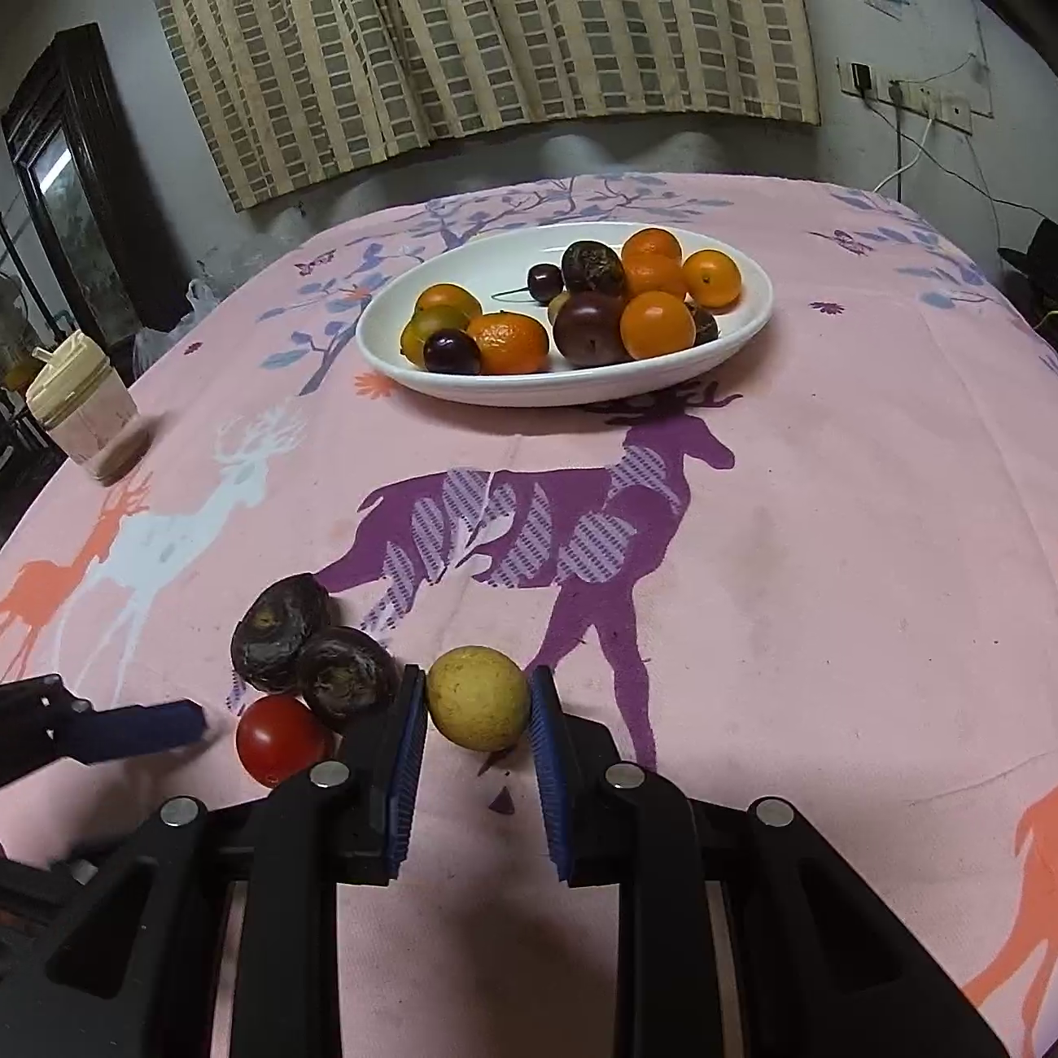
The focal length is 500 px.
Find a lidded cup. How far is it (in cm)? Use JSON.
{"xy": [84, 406], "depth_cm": 28.9}
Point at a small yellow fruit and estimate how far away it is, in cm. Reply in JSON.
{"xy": [477, 696], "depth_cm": 11.3}
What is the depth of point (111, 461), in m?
0.332
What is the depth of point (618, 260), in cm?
22.5
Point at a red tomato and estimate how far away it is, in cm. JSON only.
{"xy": [279, 736], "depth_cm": 13.9}
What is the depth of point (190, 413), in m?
0.362
